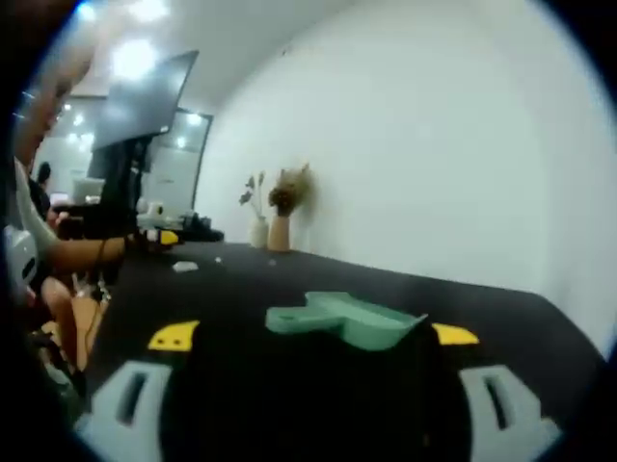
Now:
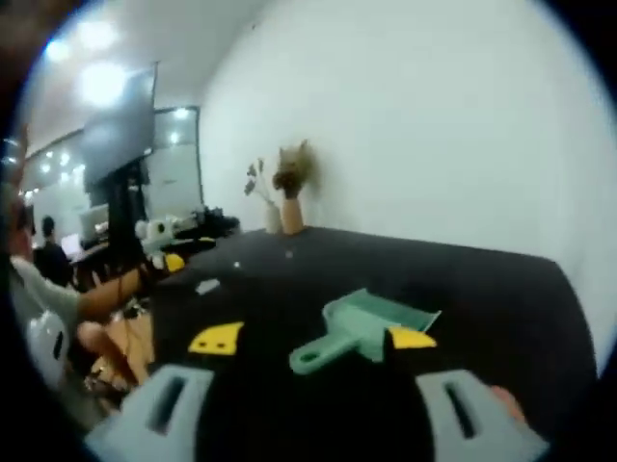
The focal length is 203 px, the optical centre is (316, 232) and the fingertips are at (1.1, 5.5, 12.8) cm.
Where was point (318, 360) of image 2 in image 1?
[298, 322]
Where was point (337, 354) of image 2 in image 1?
[318, 326]
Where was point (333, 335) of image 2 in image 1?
[312, 310]
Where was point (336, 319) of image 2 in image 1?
[317, 302]
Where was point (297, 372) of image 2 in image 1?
[274, 330]
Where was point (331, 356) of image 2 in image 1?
[311, 324]
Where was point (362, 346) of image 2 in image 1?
[347, 325]
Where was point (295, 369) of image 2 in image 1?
[272, 326]
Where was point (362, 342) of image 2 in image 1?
[346, 320]
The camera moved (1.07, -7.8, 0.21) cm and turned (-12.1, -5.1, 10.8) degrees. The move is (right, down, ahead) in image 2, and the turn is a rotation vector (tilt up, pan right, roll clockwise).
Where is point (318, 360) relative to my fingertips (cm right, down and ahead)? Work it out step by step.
Match in image 1: (298, 322)
Lens distortion: too large to triangulate
Depth ≈ 16.4 cm
Right of the camera ≈ 0.2 cm
Down from the camera ≈ 12.1 cm
From the fingertips = (right, down, depth) − fingertips = (0.2, 12.1, 16.4) − (1.1, 5.5, 12.8) = (-0.9, 6.6, 3.6) cm
Would closing now pinch that exact spot? no
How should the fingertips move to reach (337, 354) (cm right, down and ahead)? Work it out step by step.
Match in image 1: (318, 326)
Lens distortion: too large to triangulate
Depth ≈ 17.8 cm
Right of the camera ≈ 2.2 cm
Down from the camera ≈ 12.4 cm
From the fingertips = (right, down, depth) − fingertips = (2.2, 12.4, 17.8) − (1.1, 5.5, 12.8) = (1.1, 6.9, 5.0) cm
Would closing now pinch that exact spot? no
